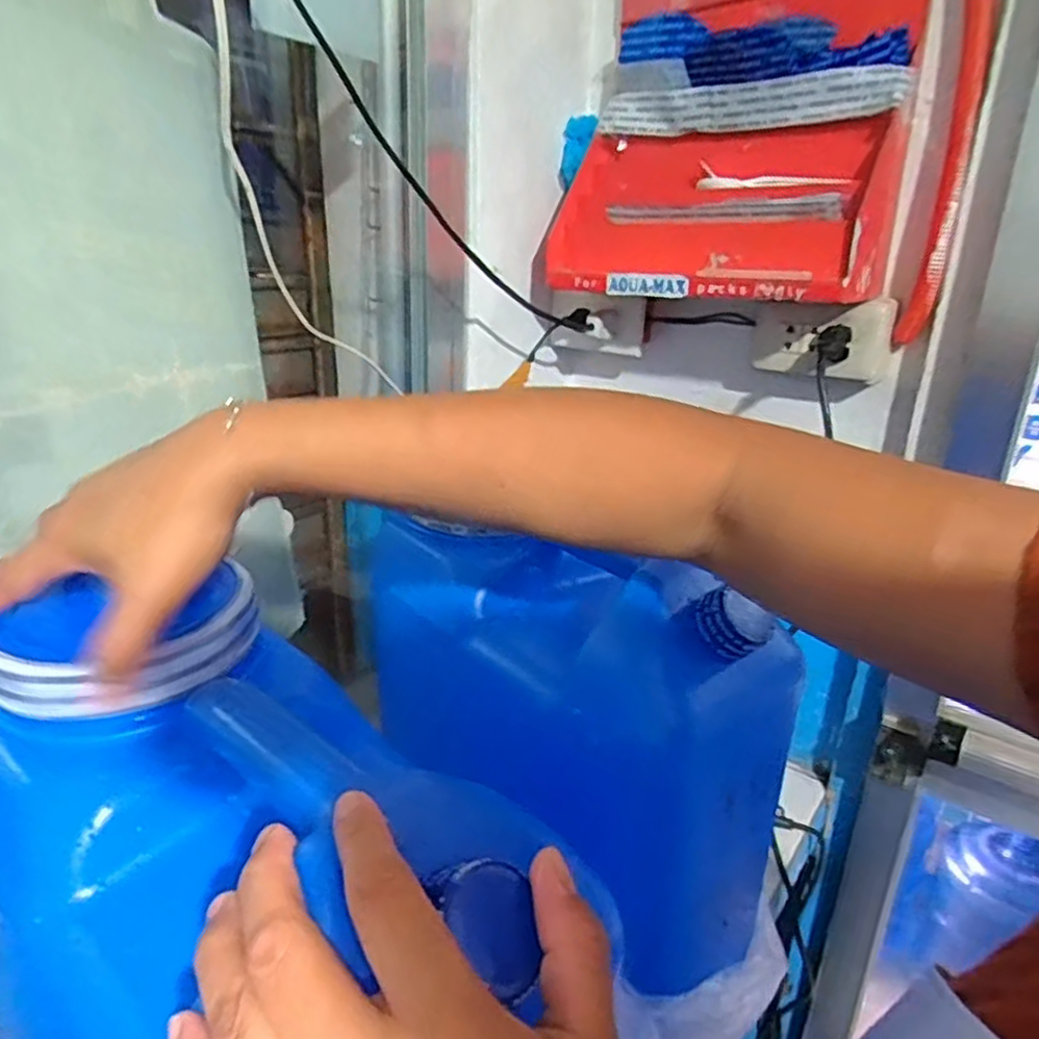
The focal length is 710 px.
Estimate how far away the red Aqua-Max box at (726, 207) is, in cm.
69.5
